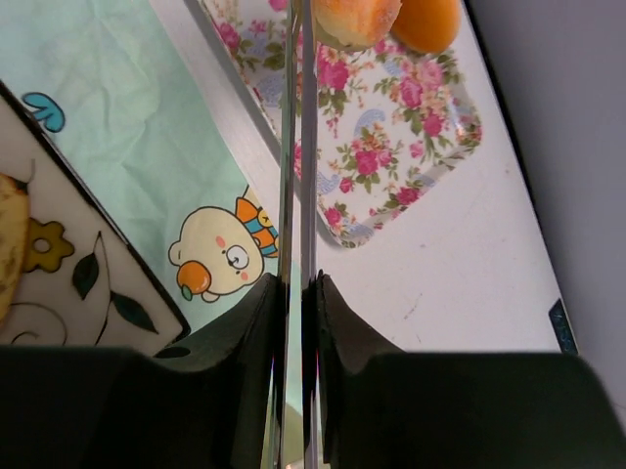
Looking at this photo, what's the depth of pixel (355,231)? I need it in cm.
34.4 centimeters

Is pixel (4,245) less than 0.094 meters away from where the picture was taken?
no

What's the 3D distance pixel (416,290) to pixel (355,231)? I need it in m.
0.101 meters

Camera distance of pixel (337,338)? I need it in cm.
8.5 centimeters

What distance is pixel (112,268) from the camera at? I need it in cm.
24.1 centimeters

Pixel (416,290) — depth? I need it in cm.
39.1 centimeters

